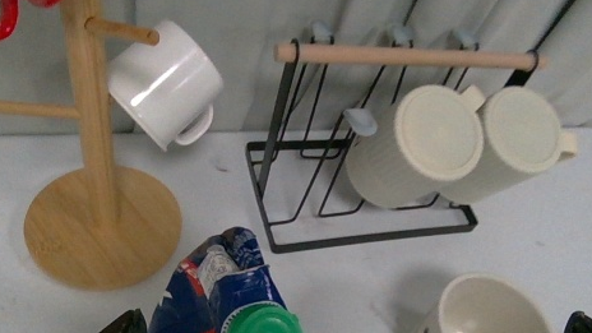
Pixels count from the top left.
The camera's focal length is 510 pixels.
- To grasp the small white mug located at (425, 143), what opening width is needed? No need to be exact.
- The real width of the small white mug located at (425, 143) is roughly 0.07 meters.
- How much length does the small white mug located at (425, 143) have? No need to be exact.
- Lengthwise, the small white mug located at (425, 143) comes in at around 0.12 meters.
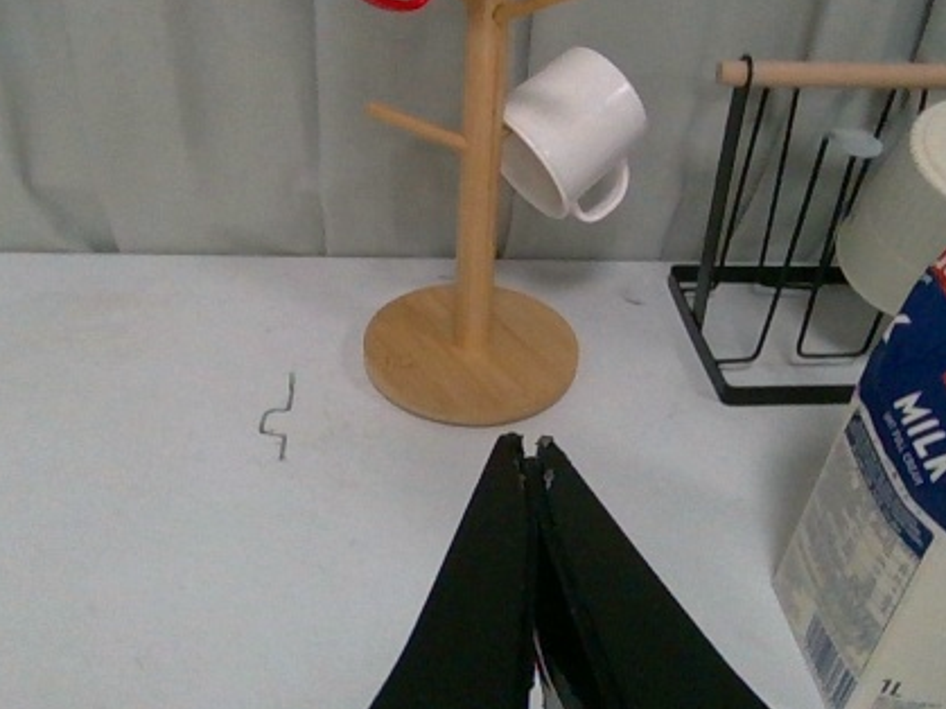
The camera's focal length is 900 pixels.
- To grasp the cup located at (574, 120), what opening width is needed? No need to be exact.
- The real width of the cup located at (574, 120) is roughly 0.07 meters.
